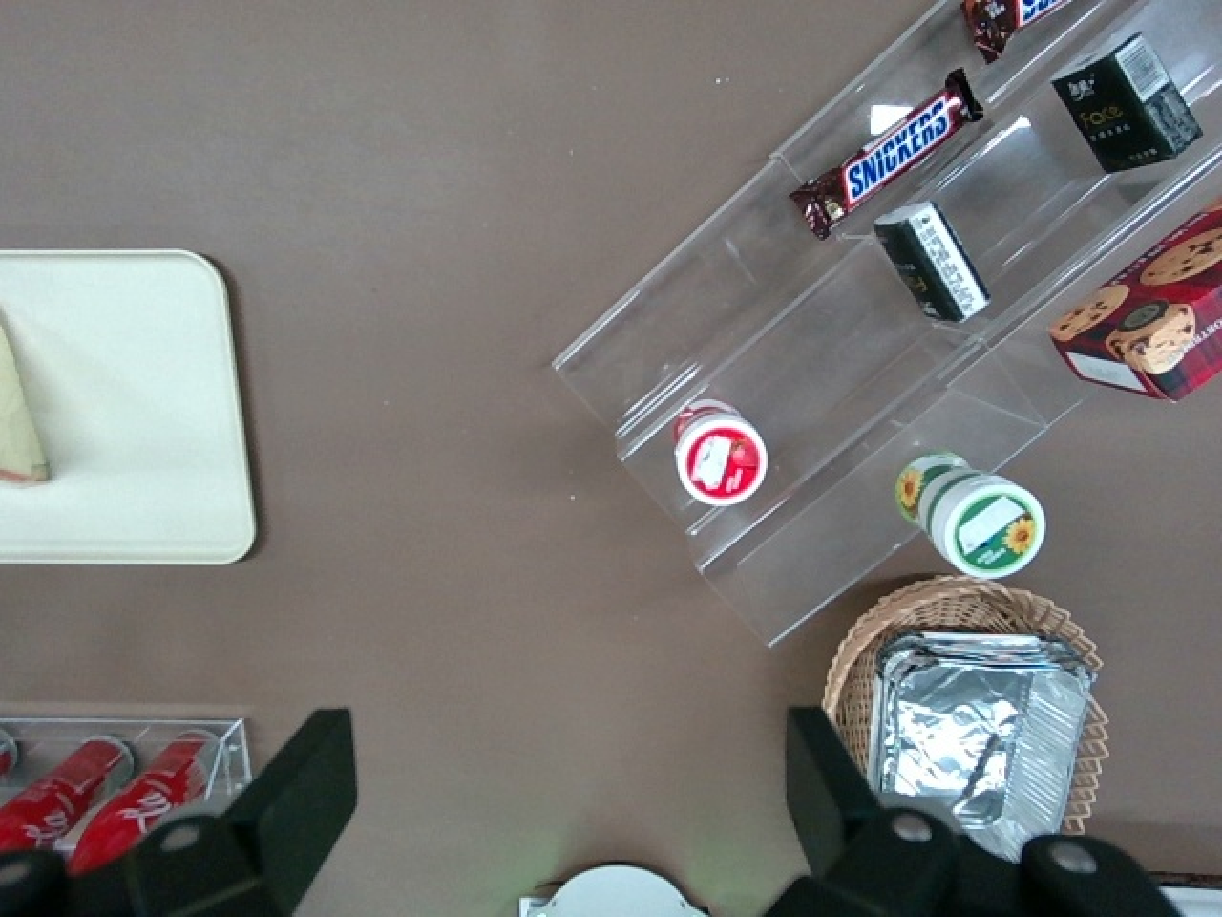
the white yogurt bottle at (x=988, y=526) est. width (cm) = 4.7
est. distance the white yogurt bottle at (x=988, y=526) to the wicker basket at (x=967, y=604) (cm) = 28.6
